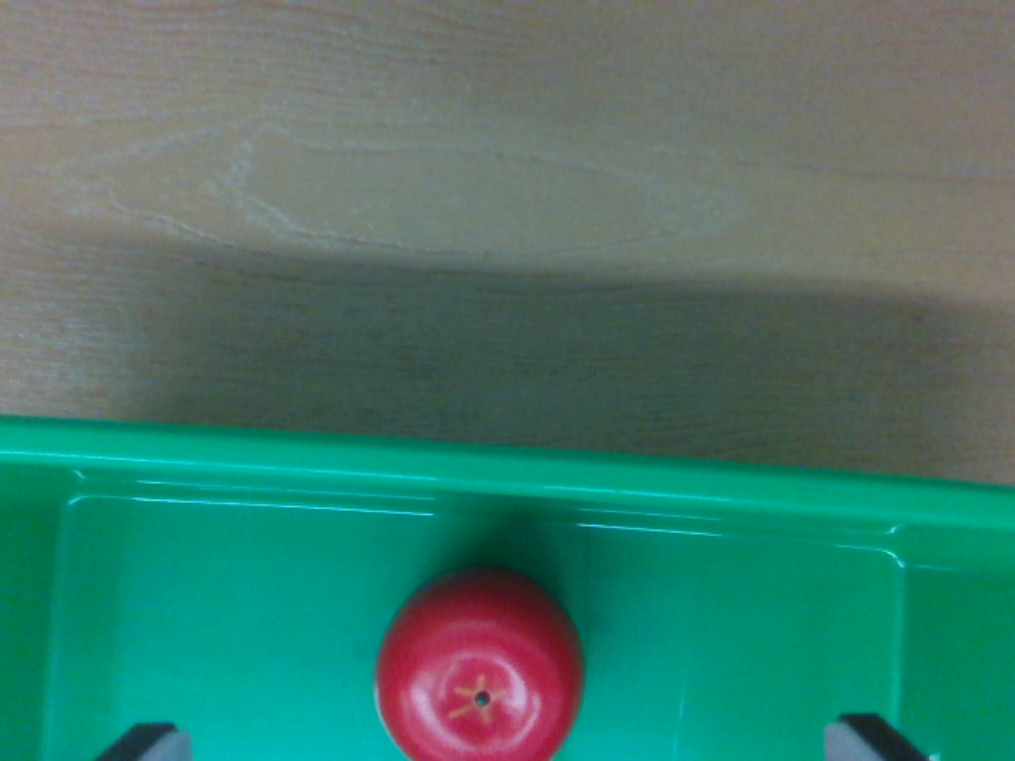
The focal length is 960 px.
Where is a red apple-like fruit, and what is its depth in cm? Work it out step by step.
Pixel: (481, 666)
Opposite edges: (378, 664), (582, 664)
Apparent size = 582 - 378 = 204 px
True size ≈ 7.2 cm
Depth = focal length * true size / apparent size = 960 * 7.2 / 204 = 33.9 cm
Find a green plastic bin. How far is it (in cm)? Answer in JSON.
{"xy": [202, 579], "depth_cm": 39.6}
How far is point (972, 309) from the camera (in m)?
0.404
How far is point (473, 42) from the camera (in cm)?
40.4
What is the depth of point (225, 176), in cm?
40.2
